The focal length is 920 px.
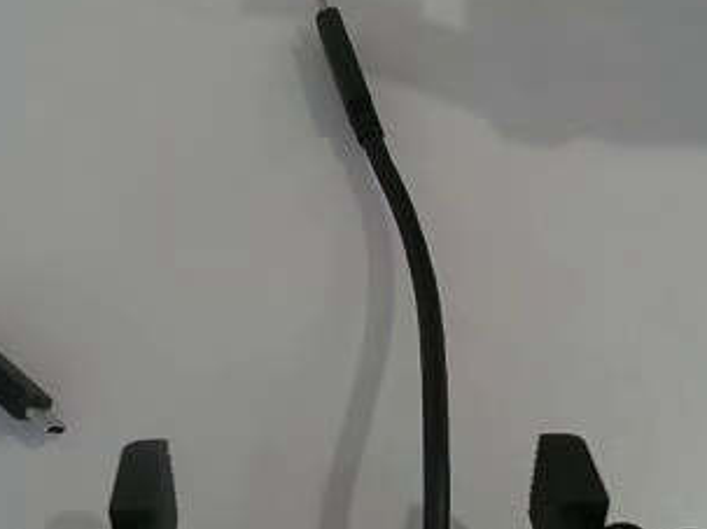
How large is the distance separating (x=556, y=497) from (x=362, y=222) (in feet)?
0.283

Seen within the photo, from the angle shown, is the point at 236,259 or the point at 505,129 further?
the point at 505,129

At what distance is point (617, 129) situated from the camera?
0.243 m

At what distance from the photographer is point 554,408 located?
198 mm

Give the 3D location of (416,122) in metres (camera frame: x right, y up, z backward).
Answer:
(0.015, 0.034, -0.234)

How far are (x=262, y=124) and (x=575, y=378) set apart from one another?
0.310ft

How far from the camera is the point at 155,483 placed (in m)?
0.153

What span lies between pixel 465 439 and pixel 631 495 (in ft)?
0.121

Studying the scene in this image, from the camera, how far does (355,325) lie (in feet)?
0.660

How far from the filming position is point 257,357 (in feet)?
0.632

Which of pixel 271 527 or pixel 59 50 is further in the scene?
pixel 59 50

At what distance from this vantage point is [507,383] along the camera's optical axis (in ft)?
0.654

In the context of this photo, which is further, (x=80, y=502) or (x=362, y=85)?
(x=362, y=85)

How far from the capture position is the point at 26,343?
0.185 meters

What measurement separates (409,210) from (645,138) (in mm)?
71

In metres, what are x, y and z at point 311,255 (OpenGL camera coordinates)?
(-0.010, 0.002, -0.208)

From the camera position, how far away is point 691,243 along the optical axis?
8.97 inches

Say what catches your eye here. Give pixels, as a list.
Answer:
- cord (428,360)
